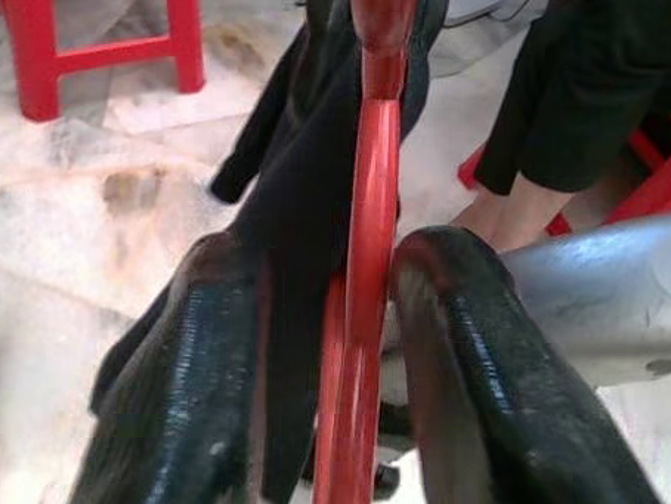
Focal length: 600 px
depth reading for the spot at [380, 296] (centimetres): 11.0
measured distance the spot at [587, 135] to the spot at [178, 118] (centimetres): 72.6
depth order the spot at [89, 243] vs the spot at [178, 118] - farther: spot at [178, 118]
viewer distance to the spot at [587, 135] (centimetres): 71.8
camera-nearest of the spot at [348, 327] and the spot at [667, 179]: spot at [348, 327]
depth to the spot at [36, 247] (centimetres): 89.0
distance between the spot at [380, 296] and the spot at [89, 243] (centimetres): 91.1
